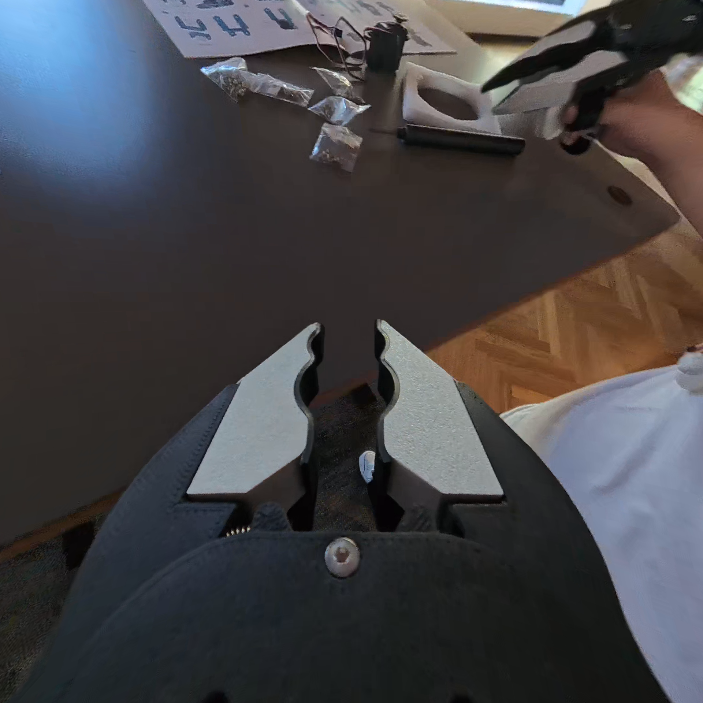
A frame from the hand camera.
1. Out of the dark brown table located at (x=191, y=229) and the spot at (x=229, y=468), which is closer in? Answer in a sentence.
Of the dark brown table located at (x=191, y=229) and the spot at (x=229, y=468), the shallower in depth is the spot at (x=229, y=468).
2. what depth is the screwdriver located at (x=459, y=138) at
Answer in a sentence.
The distance from the camera to the screwdriver located at (x=459, y=138) is 324 millimetres.
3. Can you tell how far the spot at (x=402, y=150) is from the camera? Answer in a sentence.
From the look of it, the spot at (x=402, y=150) is 310 millimetres from the camera.
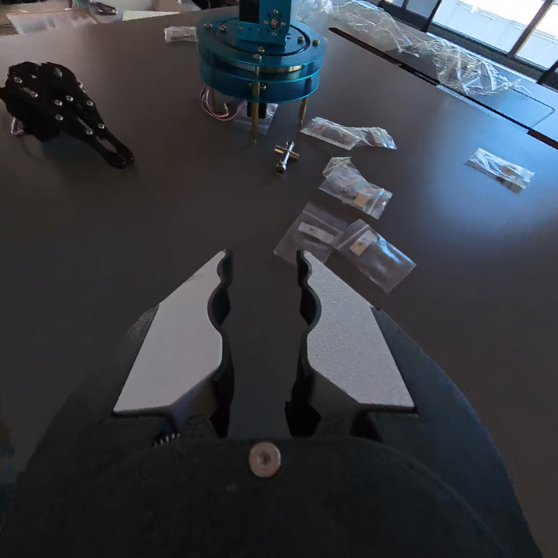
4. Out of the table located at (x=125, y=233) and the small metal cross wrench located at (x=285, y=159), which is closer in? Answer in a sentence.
Of the table located at (x=125, y=233) and the small metal cross wrench located at (x=285, y=159), the shallower in depth is the table.
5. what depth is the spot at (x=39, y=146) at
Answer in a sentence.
The distance from the camera to the spot at (x=39, y=146) is 239 millimetres.
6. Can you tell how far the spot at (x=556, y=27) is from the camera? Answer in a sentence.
From the look of it, the spot at (x=556, y=27) is 2220 millimetres from the camera.
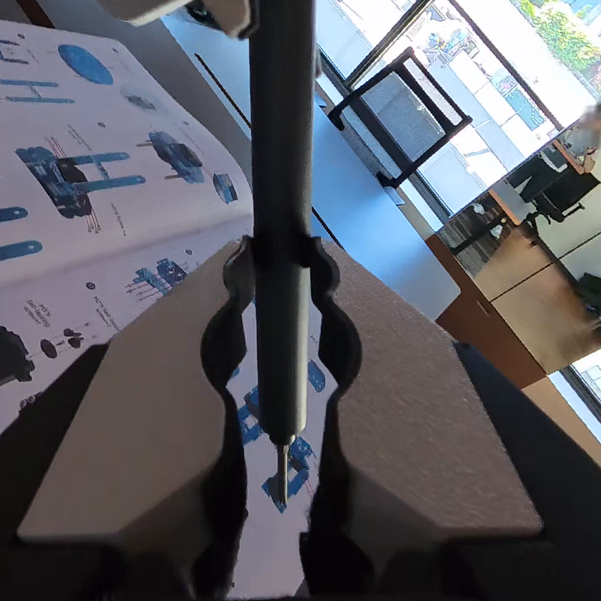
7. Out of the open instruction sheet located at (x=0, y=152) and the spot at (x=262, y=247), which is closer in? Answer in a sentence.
Of the open instruction sheet located at (x=0, y=152) and the spot at (x=262, y=247), the shallower in depth is the spot at (x=262, y=247).
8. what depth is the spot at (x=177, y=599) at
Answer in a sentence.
The distance from the camera to the spot at (x=177, y=599) is 56 millimetres.
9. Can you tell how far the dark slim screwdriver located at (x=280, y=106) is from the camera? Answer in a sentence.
From the look of it, the dark slim screwdriver located at (x=280, y=106) is 116 millimetres from the camera.
